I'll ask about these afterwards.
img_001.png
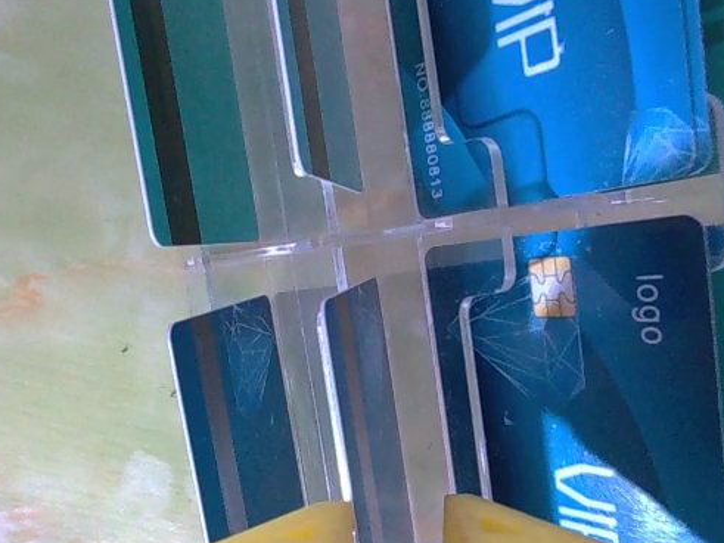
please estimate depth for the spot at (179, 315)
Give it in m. 0.156 m
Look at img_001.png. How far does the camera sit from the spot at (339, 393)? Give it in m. 0.096 m
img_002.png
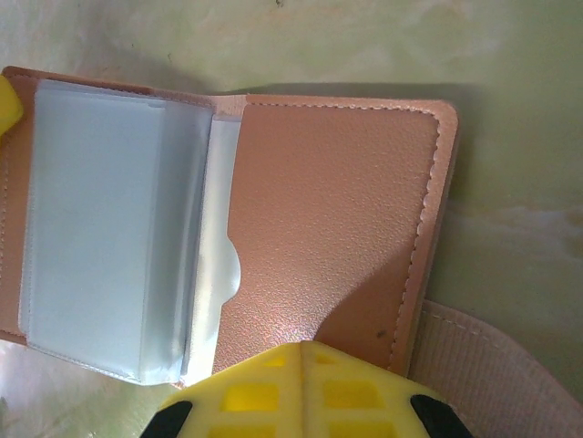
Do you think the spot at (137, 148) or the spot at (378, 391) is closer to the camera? the spot at (378, 391)
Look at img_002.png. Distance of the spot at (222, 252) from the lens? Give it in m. 0.104 m
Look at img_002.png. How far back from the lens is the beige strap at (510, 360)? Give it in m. 0.068 m
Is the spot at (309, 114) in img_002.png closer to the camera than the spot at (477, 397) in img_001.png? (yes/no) yes
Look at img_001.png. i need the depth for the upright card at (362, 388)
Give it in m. 0.110 m
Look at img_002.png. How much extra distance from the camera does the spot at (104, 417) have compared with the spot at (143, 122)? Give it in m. 0.066 m
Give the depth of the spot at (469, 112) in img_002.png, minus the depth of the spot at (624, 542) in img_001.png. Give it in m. -0.026 m
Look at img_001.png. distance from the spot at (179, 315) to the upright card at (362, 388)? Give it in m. 0.068 m
